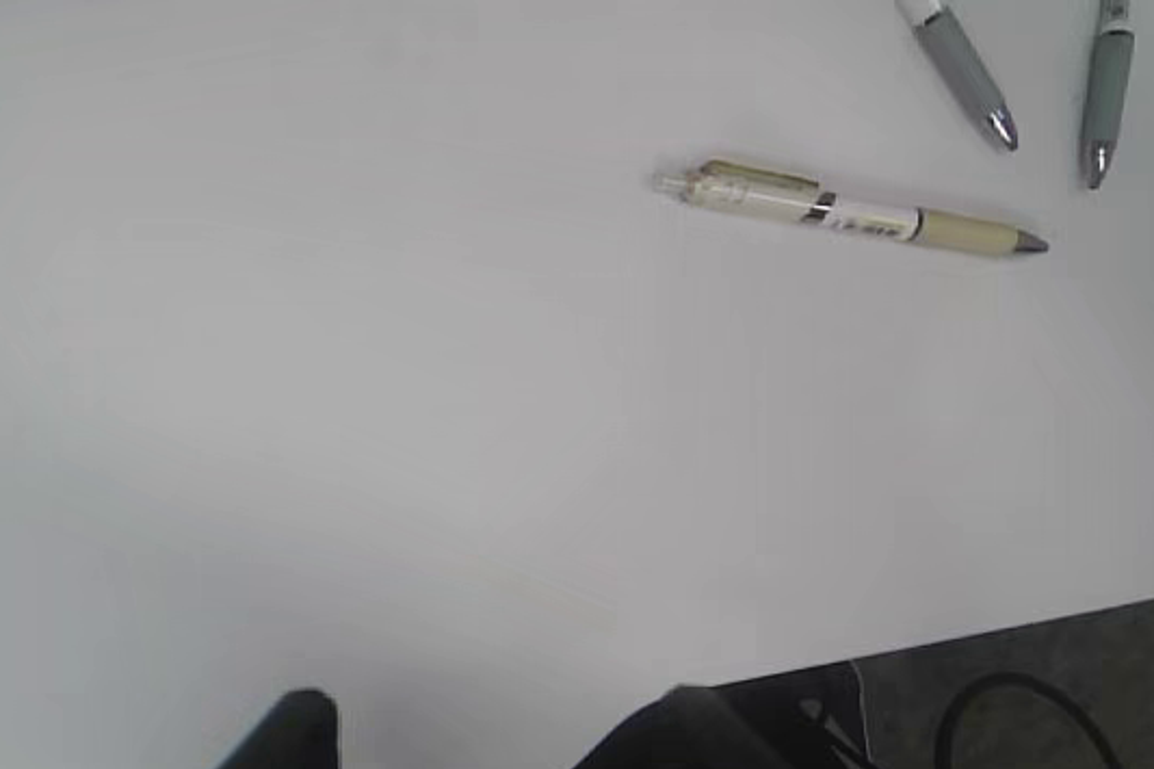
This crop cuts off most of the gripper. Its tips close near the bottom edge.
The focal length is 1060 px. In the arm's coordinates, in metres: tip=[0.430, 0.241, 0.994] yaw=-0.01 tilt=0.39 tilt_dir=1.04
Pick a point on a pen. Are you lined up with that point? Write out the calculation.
Pen: at (722, 185)
Where the gripper would land: (349, 557)
Error right in the picture ≈ 0.122 m
Error up in the picture ≈ 0.123 m
Picture right, in the arm's axes = (cos(yaw), sin(yaw)) = (cos(-0.01), sin(-0.01)) = (1.000, -0.010)
Picture up, in the arm's axes = (-sin(yaw), cos(yaw)) = (0.010, 1.000)
Move = error right × picture right + error up × picture up = 0.122 × (1.000, -0.010) + 0.123 × (0.010, 1.000) = (0.123, 0.122) m
New position = tip + move = (0.430, 0.241) + (0.123, 0.122) = (0.553, 0.363) m
Length of the move = √(0.123² + 0.122²) = 0.173 m
Lined up (within 0.02 m)? 0.173 ≥ 0.02, so no
